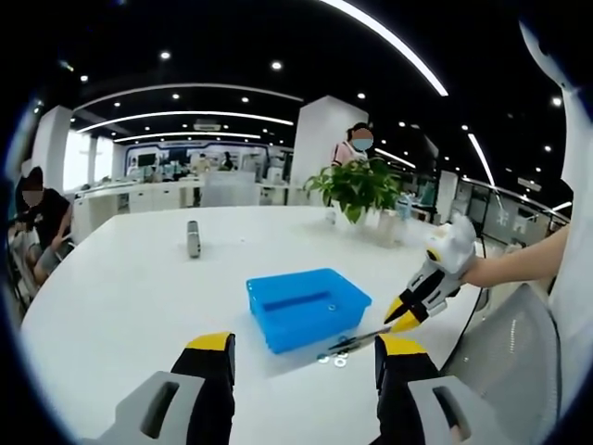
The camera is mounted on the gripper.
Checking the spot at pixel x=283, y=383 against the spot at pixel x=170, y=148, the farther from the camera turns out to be the spot at pixel x=170, y=148.
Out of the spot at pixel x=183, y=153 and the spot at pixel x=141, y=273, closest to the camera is the spot at pixel x=141, y=273.
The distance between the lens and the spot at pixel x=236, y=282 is 0.38 meters.
